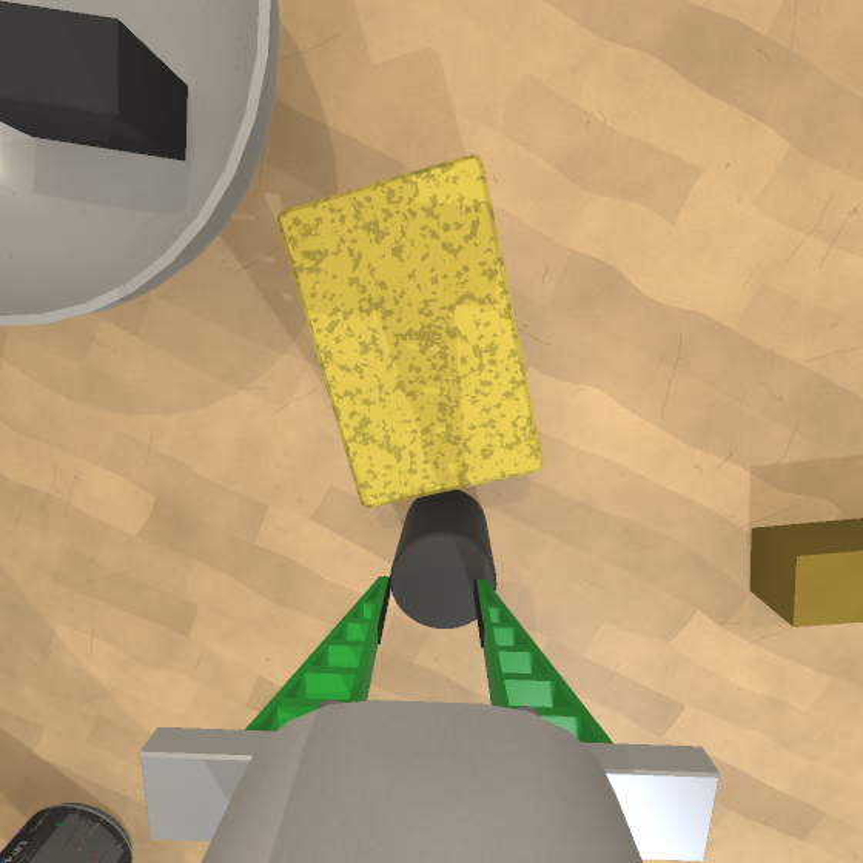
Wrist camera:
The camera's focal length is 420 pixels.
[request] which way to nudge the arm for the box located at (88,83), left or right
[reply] Left.
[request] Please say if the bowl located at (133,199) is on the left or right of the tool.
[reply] Left.
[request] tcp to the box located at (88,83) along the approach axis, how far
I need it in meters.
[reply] Around 0.009 meters.
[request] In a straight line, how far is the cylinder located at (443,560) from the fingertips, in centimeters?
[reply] Around 1.0 centimeters.
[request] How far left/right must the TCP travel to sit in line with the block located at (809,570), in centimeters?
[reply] Right: 14.8 centimeters.
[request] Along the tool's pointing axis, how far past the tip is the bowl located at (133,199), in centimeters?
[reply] Around 4.6 centimeters.
